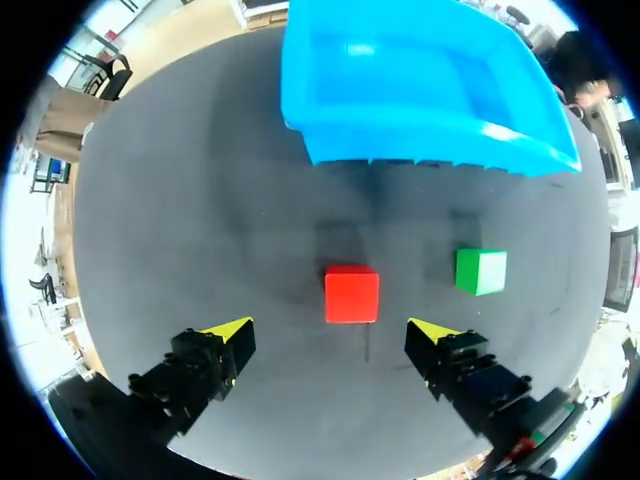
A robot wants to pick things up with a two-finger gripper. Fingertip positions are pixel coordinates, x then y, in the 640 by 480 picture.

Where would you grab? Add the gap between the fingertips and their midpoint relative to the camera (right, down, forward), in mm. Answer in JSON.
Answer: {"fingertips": [[308, 289], [388, 288]], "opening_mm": 52, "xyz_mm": [13, 29, 134]}

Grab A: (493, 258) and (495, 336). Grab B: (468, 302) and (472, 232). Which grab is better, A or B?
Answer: B

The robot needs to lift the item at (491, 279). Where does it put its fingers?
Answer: [[457, 231], [485, 303]]

